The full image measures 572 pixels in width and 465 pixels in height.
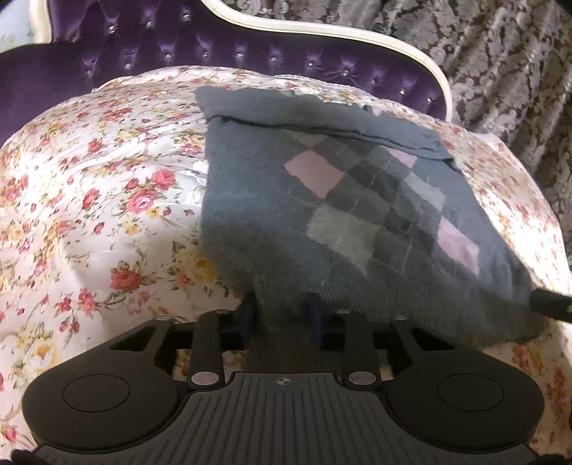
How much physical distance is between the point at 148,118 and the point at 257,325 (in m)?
0.31

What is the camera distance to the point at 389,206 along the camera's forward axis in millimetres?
231

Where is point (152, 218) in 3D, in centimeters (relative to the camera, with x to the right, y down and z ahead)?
(-9.4, -1.4, 17.6)

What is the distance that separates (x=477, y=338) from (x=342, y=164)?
8.42 inches

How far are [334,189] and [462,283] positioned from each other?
0.14 metres

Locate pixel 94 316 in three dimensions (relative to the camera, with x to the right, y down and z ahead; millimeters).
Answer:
(-96, 40, 106)

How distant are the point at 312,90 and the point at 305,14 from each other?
0.27 metres

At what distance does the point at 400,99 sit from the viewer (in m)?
0.62

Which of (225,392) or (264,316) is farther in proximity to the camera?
(264,316)

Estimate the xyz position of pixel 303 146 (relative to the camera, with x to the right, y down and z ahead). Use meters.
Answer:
(0.023, -0.102, 0.286)

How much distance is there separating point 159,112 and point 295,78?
394 millimetres

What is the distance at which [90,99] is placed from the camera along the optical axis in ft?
1.13

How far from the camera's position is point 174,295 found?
0.461 feet

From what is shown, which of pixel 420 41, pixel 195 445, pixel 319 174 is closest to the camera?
pixel 195 445

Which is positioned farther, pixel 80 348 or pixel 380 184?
pixel 380 184

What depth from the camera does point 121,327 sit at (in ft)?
0.36

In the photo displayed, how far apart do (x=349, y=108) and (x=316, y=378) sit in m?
0.48

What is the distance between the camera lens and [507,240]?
0.31 metres

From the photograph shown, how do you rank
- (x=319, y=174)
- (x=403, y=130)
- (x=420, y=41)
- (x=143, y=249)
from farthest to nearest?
(x=420, y=41) > (x=403, y=130) > (x=319, y=174) > (x=143, y=249)

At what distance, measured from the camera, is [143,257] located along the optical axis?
15.3cm

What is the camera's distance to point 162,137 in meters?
0.26

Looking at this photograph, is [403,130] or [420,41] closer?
[403,130]

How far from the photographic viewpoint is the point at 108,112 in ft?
1.00
